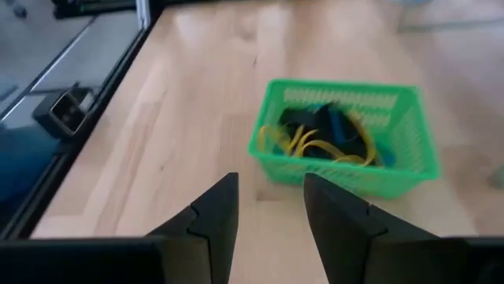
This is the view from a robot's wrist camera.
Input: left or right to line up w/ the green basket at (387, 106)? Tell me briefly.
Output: Right, that's it.
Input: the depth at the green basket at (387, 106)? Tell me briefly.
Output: Maybe 27.1 centimetres.
